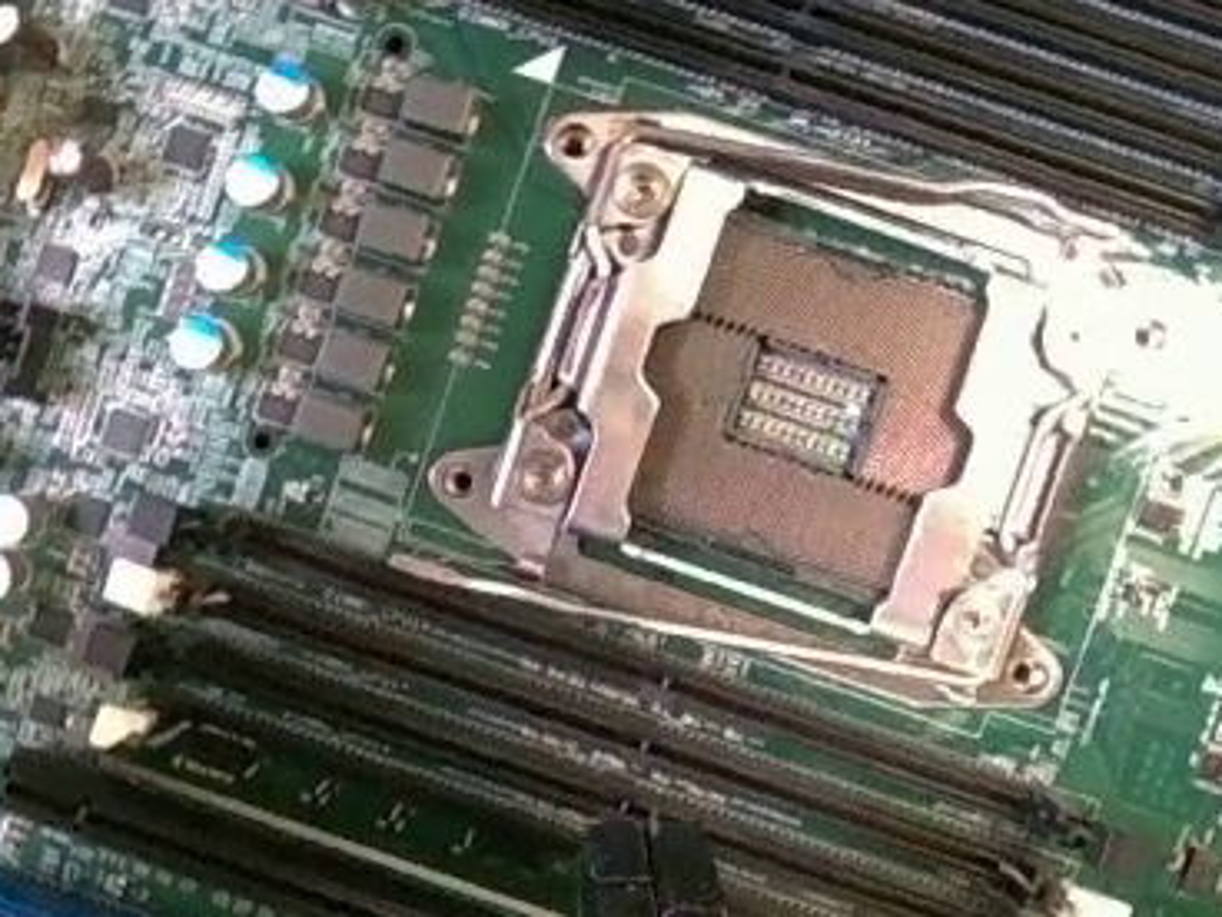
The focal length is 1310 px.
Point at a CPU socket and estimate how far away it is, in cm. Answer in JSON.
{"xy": [821, 373], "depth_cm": 20.3}
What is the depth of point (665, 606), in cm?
20.3
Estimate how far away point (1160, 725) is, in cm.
20.2
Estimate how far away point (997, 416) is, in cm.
19.8
